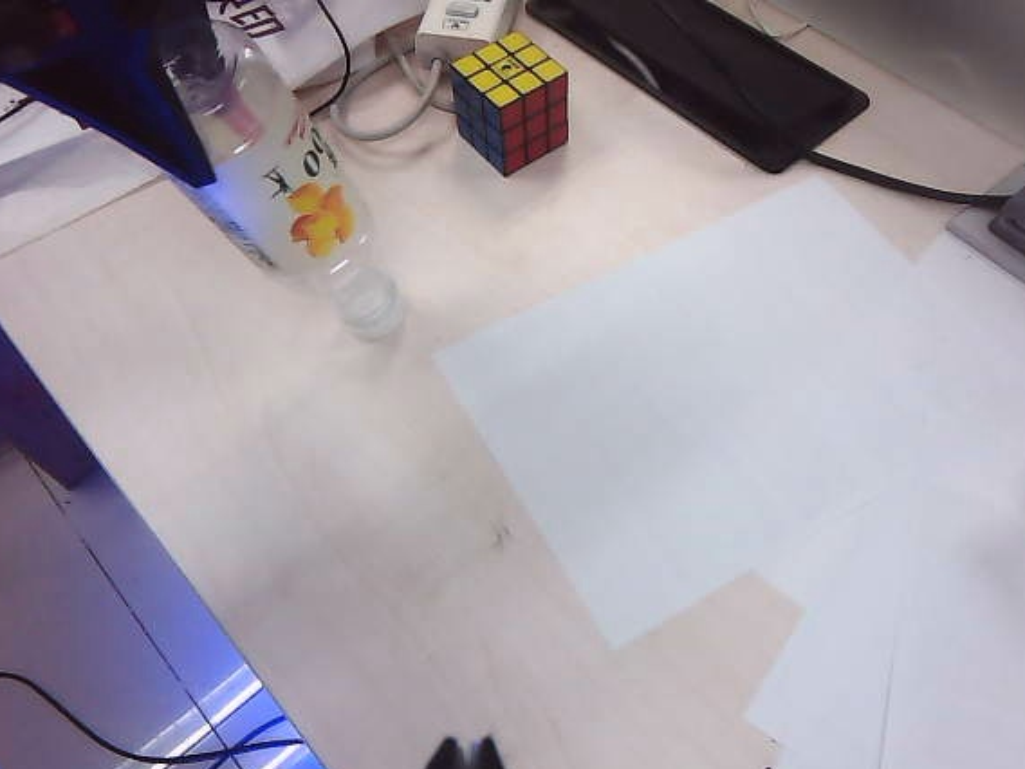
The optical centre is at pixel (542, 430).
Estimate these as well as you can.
- Provide the 3D position vector of the power strip in the camera's frame, axes x right, y down, z forward, in centimeters.
= (-5.0, -28.6, 59.2)
- With axes x right, y down, z forward, give the vector in centimeters that goes from the camera to the bottle.
= (-11.7, -10.5, 37.0)
